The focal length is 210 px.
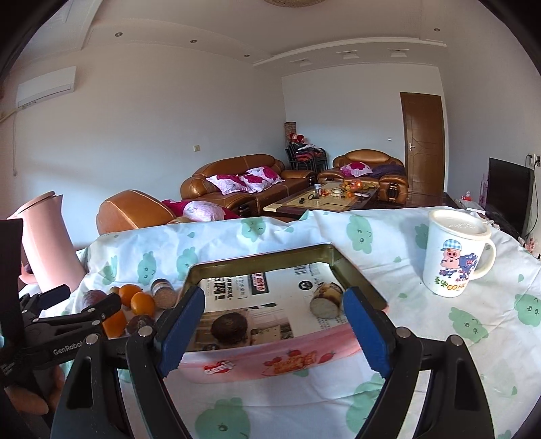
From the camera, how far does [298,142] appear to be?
404.3cm

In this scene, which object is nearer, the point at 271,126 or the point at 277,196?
the point at 277,196

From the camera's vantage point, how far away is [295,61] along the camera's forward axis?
3.123 metres

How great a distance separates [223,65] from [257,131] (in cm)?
149.1

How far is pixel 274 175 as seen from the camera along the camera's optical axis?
3.194 m

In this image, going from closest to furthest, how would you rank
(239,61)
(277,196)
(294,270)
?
(294,270)
(277,196)
(239,61)

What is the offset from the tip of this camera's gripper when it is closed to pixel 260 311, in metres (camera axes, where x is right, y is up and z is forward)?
(-0.016, -0.058, 0.109)

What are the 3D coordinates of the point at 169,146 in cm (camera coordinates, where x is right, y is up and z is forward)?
(-135.3, 113.6, 232.1)

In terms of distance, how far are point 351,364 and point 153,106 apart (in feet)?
9.738

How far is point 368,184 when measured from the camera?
221.0 centimetres

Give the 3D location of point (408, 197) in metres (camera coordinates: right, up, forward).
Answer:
(2.548, 0.657, 3.254)

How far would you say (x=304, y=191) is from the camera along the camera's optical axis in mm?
2200

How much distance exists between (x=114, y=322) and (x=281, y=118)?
4.842 m

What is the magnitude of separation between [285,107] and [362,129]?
73.56 inches

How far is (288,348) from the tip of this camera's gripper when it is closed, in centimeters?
5.5

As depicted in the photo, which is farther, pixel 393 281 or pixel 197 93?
pixel 197 93

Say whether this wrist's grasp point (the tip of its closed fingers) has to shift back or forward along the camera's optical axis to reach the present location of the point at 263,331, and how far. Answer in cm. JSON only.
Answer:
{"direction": "forward", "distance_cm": 7.8}

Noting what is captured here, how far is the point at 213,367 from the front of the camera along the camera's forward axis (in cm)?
14.0

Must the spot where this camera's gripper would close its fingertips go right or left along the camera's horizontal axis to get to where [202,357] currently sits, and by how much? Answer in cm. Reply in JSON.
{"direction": "left", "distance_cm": 5.6}

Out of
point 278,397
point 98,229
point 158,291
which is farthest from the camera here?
point 98,229

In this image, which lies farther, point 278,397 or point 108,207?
point 108,207

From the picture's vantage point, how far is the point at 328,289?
0.213 m

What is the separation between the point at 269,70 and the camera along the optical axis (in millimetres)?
3487

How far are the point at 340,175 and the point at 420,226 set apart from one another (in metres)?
3.278

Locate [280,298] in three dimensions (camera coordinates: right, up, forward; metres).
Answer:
(0.009, -0.084, 0.255)

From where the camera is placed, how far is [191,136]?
8.372ft

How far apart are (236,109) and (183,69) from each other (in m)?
1.245
